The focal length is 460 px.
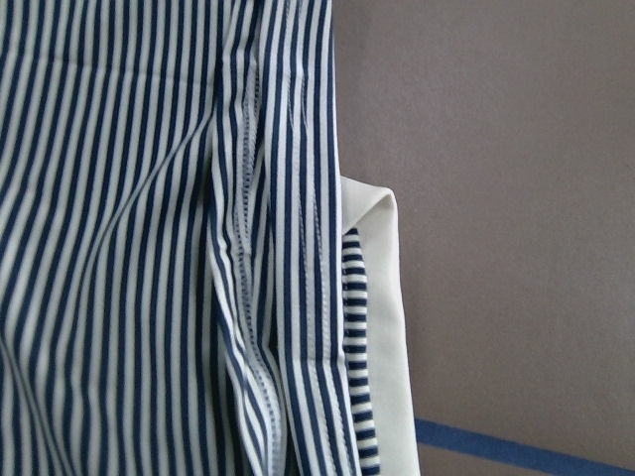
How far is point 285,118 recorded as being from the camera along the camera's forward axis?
0.205 meters

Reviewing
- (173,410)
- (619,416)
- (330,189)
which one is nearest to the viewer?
(173,410)

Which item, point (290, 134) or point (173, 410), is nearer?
point (173, 410)

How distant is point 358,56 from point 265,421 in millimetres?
185

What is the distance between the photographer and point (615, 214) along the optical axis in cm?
24.8

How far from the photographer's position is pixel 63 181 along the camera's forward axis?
193 millimetres

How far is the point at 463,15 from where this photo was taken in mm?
264

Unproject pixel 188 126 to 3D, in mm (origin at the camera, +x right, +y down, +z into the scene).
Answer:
(-59, -50, 209)

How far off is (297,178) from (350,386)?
90 mm

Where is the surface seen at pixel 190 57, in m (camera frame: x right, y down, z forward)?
(-0.060, -0.084, 0.215)

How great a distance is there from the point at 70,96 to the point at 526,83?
0.235m

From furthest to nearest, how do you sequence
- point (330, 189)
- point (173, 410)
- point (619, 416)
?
point (619, 416)
point (330, 189)
point (173, 410)

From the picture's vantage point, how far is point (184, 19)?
217mm

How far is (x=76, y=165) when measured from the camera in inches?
7.72

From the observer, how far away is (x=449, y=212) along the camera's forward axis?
230mm

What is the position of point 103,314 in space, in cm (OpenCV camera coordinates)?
(-8.4, 3.0, 17.8)

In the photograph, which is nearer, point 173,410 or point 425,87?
point 173,410

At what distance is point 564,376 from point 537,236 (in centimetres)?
6.9

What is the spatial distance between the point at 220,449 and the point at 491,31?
0.258 meters

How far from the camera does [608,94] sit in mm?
268

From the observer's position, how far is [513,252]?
23.1cm

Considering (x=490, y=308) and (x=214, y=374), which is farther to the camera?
(x=490, y=308)
